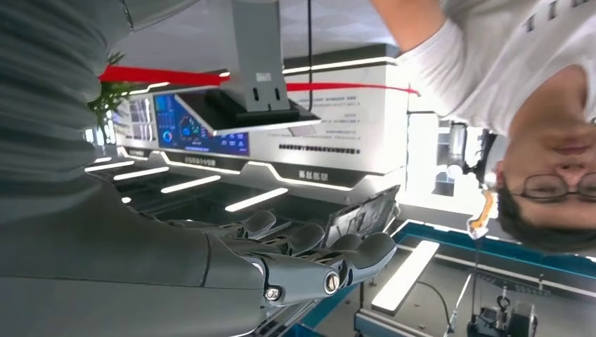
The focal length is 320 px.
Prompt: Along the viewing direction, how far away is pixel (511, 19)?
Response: 0.485 m

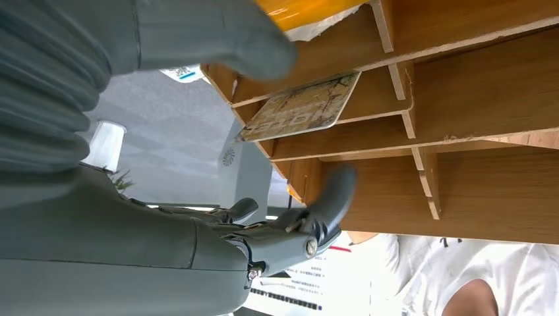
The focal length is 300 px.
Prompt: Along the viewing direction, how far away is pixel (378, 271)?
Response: 0.673 m

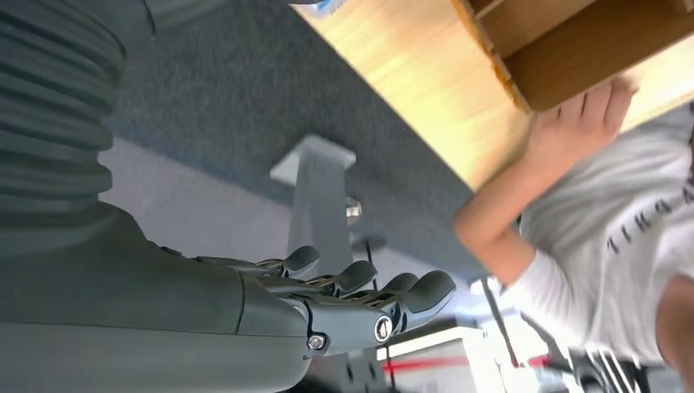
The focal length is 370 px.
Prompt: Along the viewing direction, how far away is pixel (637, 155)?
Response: 0.650 m

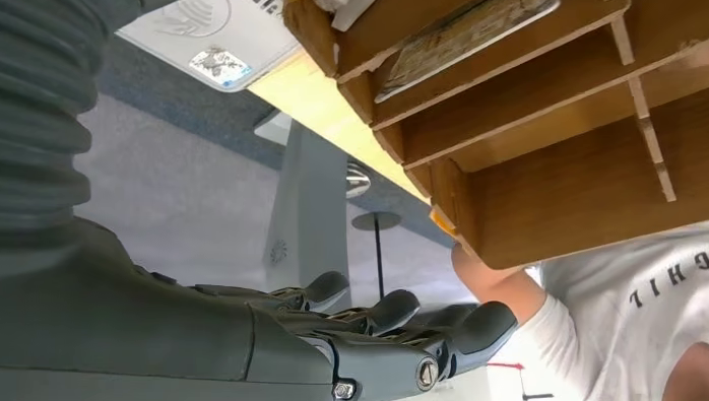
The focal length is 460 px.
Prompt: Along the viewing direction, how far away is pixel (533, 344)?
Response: 0.641 m

